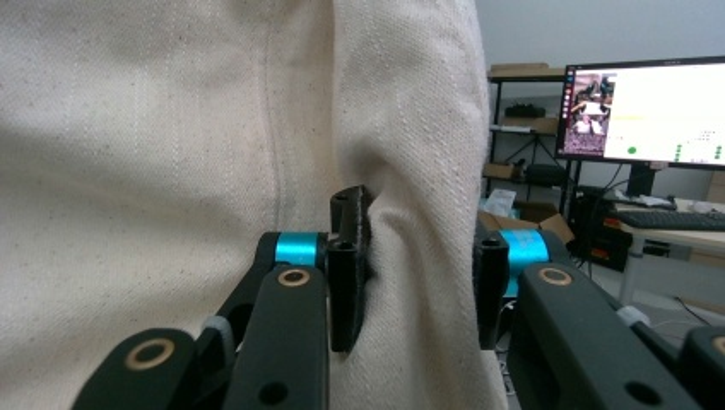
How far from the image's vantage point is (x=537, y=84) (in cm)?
298.9

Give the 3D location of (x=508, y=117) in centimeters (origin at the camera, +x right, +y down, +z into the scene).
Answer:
(122.4, -73.3, 310.5)

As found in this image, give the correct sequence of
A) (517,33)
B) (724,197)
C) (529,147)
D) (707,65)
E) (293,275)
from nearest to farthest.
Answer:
(293,275)
(707,65)
(724,197)
(517,33)
(529,147)

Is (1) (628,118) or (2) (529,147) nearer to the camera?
(1) (628,118)

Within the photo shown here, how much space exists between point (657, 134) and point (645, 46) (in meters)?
1.435

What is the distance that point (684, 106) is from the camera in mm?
1271

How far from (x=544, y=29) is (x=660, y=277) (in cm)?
199.0

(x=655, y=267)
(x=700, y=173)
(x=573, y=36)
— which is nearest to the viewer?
(x=655, y=267)

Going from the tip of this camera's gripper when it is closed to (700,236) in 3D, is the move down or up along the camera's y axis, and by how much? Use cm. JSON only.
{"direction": "down", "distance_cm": 8.5}

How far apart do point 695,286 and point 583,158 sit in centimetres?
64.2

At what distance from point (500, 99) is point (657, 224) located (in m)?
2.320

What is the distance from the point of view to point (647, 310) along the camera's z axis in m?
1.946

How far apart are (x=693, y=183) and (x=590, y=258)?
28.51 inches

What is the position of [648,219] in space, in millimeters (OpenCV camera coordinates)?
(873, 46, 1124)

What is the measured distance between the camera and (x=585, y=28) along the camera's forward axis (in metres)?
2.521

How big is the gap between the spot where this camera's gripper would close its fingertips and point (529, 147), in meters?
3.378

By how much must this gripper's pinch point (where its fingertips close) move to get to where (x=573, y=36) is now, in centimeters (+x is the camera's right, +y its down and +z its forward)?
(146.3, -117.8, 246.0)

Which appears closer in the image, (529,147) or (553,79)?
(553,79)

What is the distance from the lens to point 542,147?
306.7cm

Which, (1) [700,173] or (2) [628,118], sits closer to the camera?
(2) [628,118]

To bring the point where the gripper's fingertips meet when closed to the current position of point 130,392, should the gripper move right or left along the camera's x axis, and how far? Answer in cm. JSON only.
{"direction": "left", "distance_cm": 3.8}

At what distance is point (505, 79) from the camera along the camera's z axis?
2914mm

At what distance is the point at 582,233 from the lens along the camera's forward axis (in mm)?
2476

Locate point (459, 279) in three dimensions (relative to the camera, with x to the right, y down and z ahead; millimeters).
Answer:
(21, 17, 82)

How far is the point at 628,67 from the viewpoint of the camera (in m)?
1.339

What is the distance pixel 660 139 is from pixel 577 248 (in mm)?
1392

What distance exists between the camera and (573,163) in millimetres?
2751
